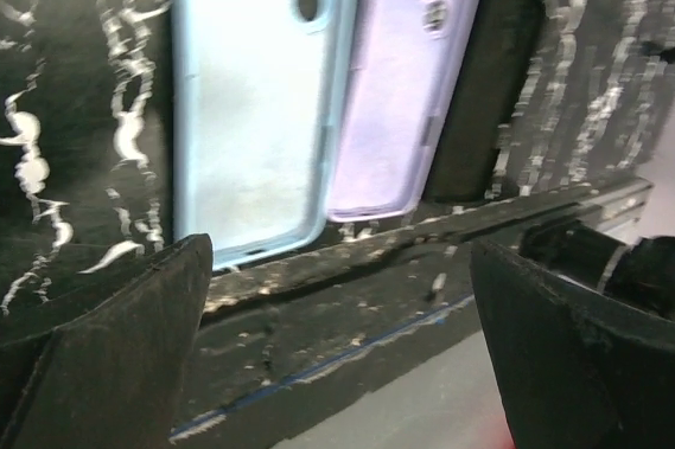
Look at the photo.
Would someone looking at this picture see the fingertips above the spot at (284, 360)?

Yes.

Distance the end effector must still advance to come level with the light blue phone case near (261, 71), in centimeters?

~8.5 cm.

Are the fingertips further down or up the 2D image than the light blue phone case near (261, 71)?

Down.

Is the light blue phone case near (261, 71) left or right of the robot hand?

Left.

